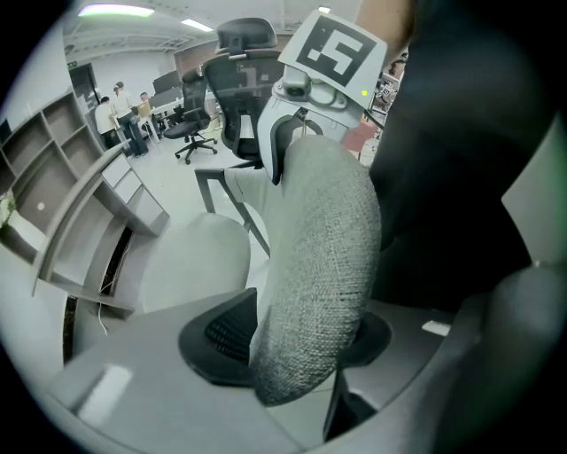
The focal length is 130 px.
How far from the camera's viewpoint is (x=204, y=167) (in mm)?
1508

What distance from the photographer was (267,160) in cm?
17.5

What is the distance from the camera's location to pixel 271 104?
0.130 m

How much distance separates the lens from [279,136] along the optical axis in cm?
16.0

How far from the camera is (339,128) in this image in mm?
136

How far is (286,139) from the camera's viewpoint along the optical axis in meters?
0.174
